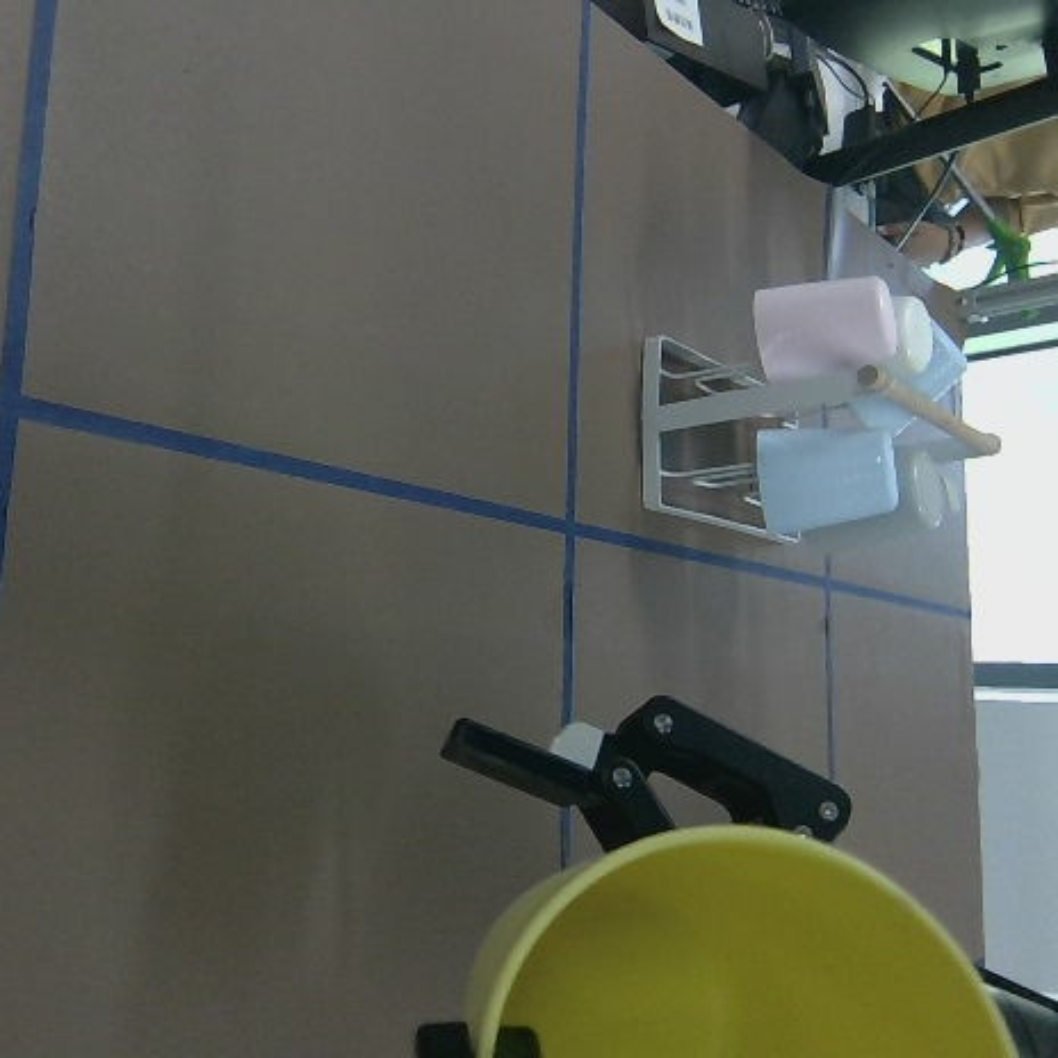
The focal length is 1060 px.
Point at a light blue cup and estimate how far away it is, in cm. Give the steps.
Pixel: (824, 477)
Endpoints: (827, 432), (827, 525)
Apparent size = 525 − 432 = 93 px
Physical size ≈ 6.3 cm
Distance = focal length × physical size / apparent size = 1060 × 6.3 / 93 = 71.8 cm
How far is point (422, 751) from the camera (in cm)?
60.1
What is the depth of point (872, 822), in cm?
102.2
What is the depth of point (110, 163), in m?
0.490
